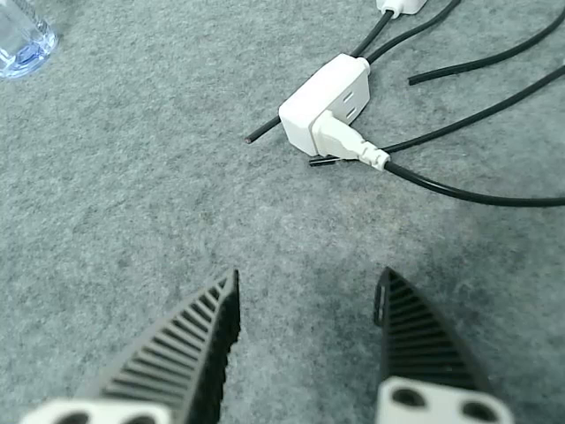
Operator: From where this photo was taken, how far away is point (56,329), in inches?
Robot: Approximately 7.4 in.
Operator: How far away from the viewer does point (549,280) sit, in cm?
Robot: The depth is 14.5 cm.
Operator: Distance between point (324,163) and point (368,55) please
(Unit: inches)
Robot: I'd say 2.7 in.
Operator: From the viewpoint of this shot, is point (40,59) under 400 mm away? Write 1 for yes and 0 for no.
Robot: 1
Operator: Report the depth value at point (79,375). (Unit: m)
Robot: Approximately 0.176 m.
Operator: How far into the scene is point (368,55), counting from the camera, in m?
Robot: Depth: 0.209 m.
